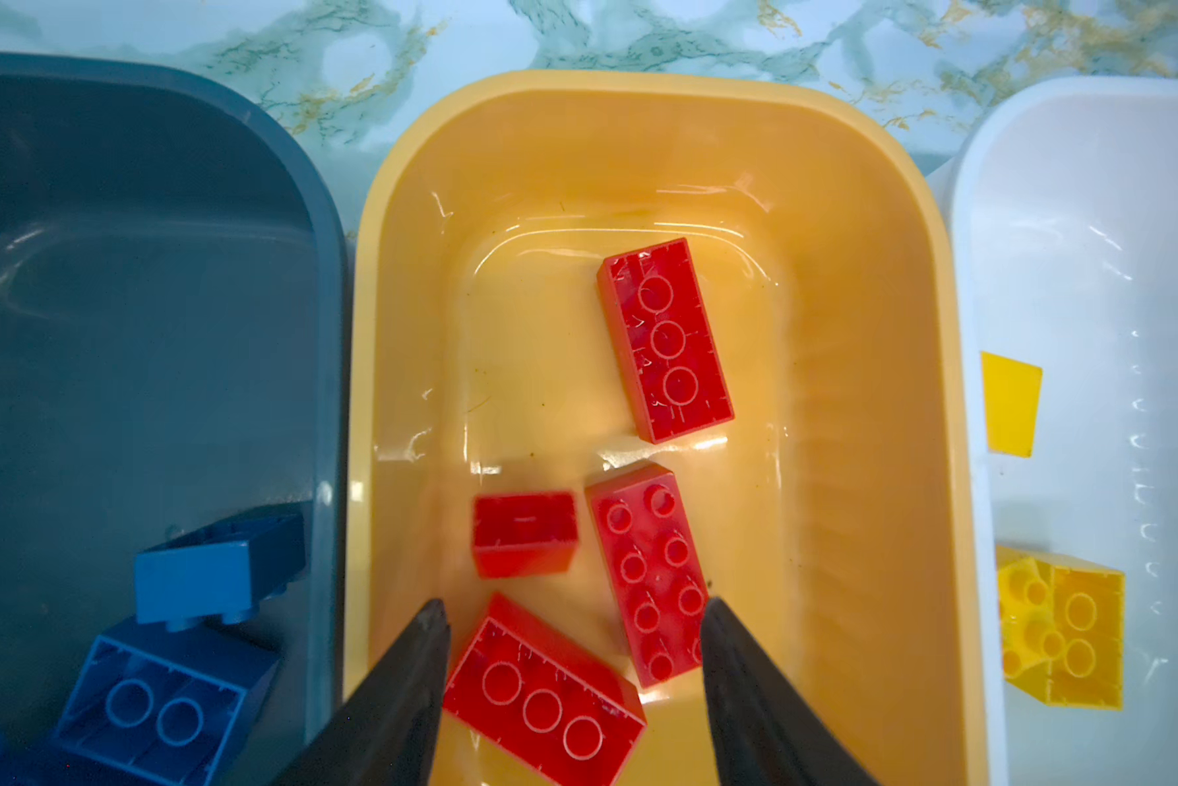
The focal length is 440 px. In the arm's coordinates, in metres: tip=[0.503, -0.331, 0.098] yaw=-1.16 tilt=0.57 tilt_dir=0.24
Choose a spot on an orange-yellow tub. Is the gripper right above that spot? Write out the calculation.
Orange-yellow tub: at (555, 169)
Spot straight below the gripper: (548, 546)
Gap right in the image ~ 0.001 m
Gap up in the image ~ 0.118 m
Image right, in the arm's axes = (cos(yaw), sin(yaw)) = (cos(-1.16), sin(-1.16)) = (0.399, -0.917)
Image up, in the arm's axes = (-sin(yaw), cos(yaw)) = (0.917, 0.399)
Move = gap right * image right + gap up * image up = 0.001 * (0.399, -0.917) + 0.118 * (0.917, 0.399) = (0.109, 0.046) m
New position = tip + move = (0.503, -0.331) + (0.109, 0.046) = (0.612, -0.285) m
Distance to move = sqrt(0.109**2 + 0.046**2) = 0.118 m
Lined up (within 0.02 m)? 0.118 >= 0.02, so no
